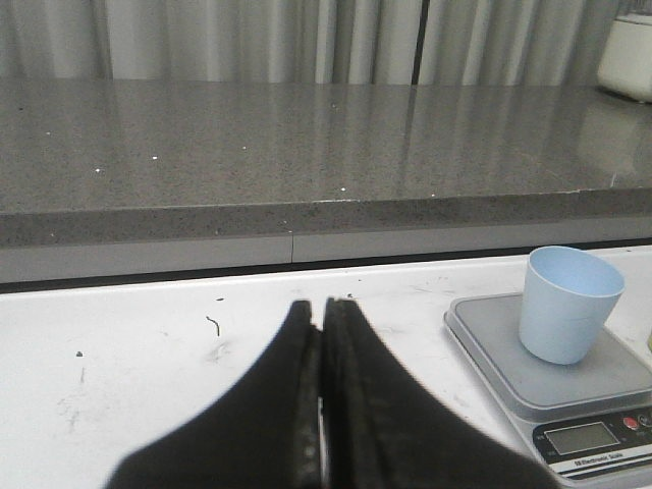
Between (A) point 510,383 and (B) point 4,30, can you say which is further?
(B) point 4,30

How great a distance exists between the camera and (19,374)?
1.474ft

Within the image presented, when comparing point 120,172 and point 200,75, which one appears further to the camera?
point 200,75

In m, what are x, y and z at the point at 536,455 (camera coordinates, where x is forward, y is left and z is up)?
(0.378, -0.157, -0.175)

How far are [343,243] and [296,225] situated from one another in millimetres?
70

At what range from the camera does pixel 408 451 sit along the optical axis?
6.4 cm

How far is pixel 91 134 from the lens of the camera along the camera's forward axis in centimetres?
74.0

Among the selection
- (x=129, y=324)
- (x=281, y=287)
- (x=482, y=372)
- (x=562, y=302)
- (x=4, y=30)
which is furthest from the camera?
(x=4, y=30)

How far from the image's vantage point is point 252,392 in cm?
7.9

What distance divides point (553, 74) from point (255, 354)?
1139 mm

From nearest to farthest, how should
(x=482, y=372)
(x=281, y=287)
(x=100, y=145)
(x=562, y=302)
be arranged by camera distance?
(x=562, y=302) < (x=482, y=372) < (x=281, y=287) < (x=100, y=145)

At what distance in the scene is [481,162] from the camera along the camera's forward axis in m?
0.73

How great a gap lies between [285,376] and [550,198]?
25.03 inches

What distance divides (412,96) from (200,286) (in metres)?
0.70

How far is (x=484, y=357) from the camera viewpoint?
448 mm

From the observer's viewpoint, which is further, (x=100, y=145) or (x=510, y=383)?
(x=100, y=145)

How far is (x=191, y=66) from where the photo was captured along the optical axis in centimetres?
112.8

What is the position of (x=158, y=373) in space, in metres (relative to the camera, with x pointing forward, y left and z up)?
(0.459, 0.154, -0.138)

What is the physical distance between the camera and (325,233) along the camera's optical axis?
1.998 ft

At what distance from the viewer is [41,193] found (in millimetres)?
558

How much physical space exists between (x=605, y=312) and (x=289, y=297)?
0.32 m

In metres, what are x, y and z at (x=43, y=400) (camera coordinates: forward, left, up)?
(0.424, 0.239, -0.151)

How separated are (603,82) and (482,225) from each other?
79.3 cm
